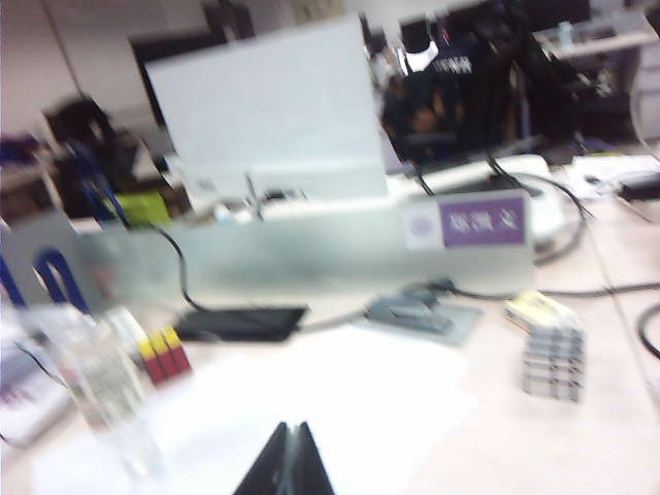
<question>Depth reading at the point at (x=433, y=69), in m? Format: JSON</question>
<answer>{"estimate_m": 2.91}</answer>
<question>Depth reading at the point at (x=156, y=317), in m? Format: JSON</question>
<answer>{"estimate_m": 0.92}</answer>
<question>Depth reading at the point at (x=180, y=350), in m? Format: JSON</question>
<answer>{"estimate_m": 0.71}</answer>
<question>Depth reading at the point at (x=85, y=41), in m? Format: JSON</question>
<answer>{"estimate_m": 4.88}</answer>
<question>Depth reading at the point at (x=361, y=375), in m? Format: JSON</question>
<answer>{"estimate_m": 0.63}</answer>
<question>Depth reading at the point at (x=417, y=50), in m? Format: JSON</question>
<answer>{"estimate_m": 3.40}</answer>
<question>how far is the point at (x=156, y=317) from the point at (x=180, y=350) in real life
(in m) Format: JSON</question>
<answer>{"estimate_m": 0.24}</answer>
